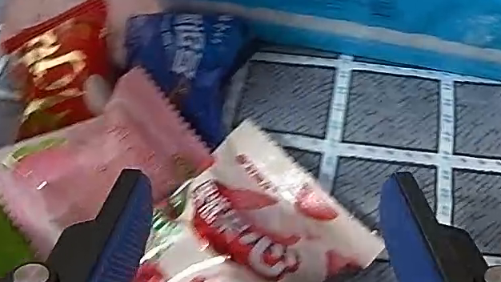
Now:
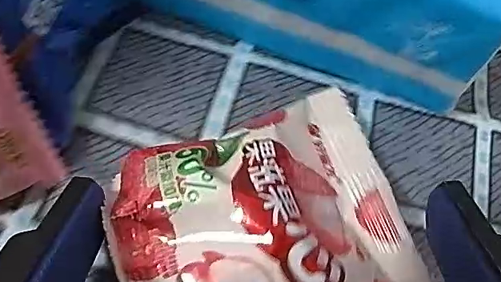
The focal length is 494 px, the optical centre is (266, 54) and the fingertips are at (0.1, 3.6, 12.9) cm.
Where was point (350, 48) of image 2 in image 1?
[427, 45]
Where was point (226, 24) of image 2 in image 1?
[329, 43]
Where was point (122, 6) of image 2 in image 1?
[245, 44]
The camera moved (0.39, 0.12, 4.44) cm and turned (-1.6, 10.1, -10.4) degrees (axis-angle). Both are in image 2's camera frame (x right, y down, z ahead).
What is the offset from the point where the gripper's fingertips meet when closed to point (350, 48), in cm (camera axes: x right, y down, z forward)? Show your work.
Match in image 1: (427, 45)
Lens distortion: too large to triangulate
Estimated depth ≈ 14.4 cm
Right of the camera = (x - centre x) * depth / focal length = (350 - 266) * 14.4 / 494 = 2.4 cm
Down from the camera = (y - centre y) * depth / focal length = (48 - 54) * 14.4 / 494 = -0.2 cm
From the fingertips = (right, down, depth) - fingertips = (2.4, -0.2, 14.4) - (0.1, 3.6, 12.9) = (2.3, -3.8, 1.5) cm
Between the fingers? no
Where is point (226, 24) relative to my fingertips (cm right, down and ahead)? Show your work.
Match in image 1: (329, 43)
Lens distortion: small
Corrected for the turn = (329, 43) rotated by (1.6, -10.1, 10.4) degrees = (244, 33)
Parallax in x = 244 - 226 = 18 px
Pixels from centre = 244 - 266 = -22 px
Depth = (focal length * move right - pixels from centre * move ahead) / parallax = (494 * 0.39 - (-22) * 4.44) / 18 = (192.66 - (-97.68)) / 18 = 290.34 / 18 = 16.1 cm
Right of the camera = (x - centre x) * depth / focal length = (226 - 266) * 16.1 / 494 = -1.3 cm
Down from the camera = (y - centre y) * depth / focal length = (24 - 54) * 16.1 / 494 = -1.0 cm
From the fingertips = (right, down, depth) - fingertips = (-1.3, -1.0, 16.1) - (0.1, 3.6, 12.9) = (-1.4, -4.6, 3.2) cm
Between the fingers? no
